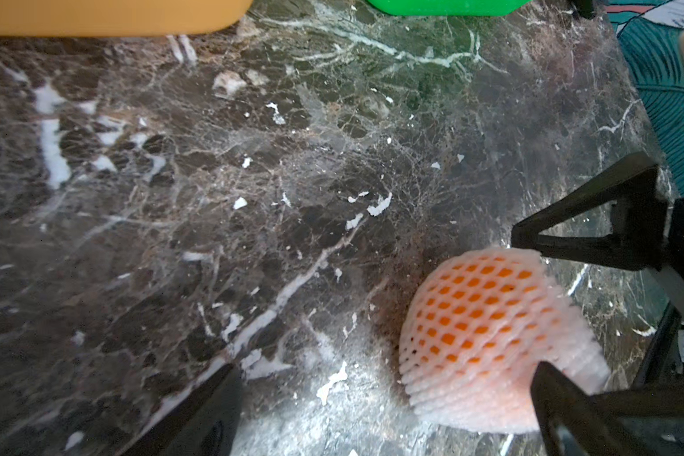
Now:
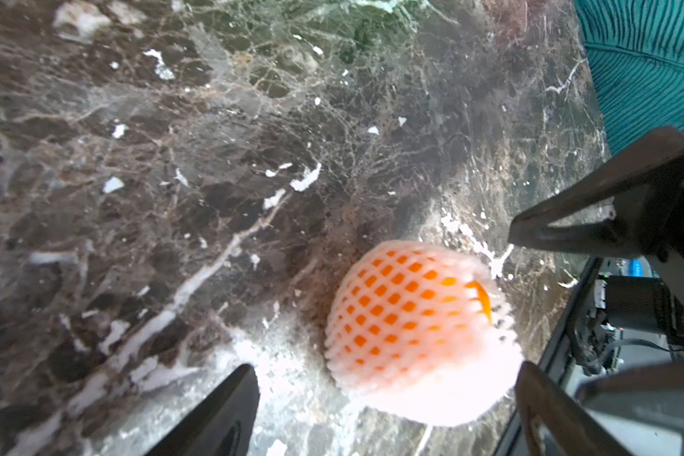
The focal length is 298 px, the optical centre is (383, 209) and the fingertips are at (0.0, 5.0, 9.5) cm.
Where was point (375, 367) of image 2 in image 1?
[454, 372]
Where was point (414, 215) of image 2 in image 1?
[474, 244]
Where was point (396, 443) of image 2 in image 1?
out of view
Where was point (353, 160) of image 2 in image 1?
[419, 191]
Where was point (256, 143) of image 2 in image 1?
[341, 174]
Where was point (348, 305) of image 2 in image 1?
[421, 316]
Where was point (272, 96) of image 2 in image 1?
[354, 136]
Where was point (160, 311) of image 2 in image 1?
[265, 309]
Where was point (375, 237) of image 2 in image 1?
[439, 261]
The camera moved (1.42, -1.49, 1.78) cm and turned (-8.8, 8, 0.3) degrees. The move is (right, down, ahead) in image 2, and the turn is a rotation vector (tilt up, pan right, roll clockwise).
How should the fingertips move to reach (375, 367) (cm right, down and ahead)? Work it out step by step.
Same point in image 1: (454, 372)
Lens distortion: small
Corrected for the turn = (454, 372) rotated by (8.8, -8, -0.3) degrees = (409, 314)
Parallax in y = 314 − 367 = -53 px
Pixels from centre = 314 − 209 = 105 px
Depth = (focal length × move down − pixels from centre × move ahead) / parallax = (298 × (-1.49) − 105 × 1.78) / (-53) = (-444.02 − 186.9) / (-53) = -630.92 / (-53) = 11.9 cm
Right of the camera ≈ -0.3 cm
Down from the camera ≈ 5.9 cm
Offset = (right, down, depth) − fingertips = (-0.3, 5.9, 11.9) − (0.0, 5.0, 9.5) = (-0.3, 0.9, 2.4) cm
Between the fingers? no
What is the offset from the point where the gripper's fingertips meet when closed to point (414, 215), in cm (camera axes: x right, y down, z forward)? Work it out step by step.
Same point in image 1: (474, 244)
Lens distortion: small, but non-square pixels can throw off triangulation
Estimated depth ≈ 21.1 cm
Right of the camera = (x − centre x) × depth / focal length = (414 − 383) × 21.1 / 298 = 2.2 cm
Down from the camera = (y − centre y) × depth / focal length = (215 − 209) × 21.1 / 298 = 0.4 cm
Offset = (right, down, depth) − fingertips = (2.2, 0.4, 21.1) − (0.0, 5.0, 9.5) = (2.2, -4.6, 11.6) cm
Between the fingers? no
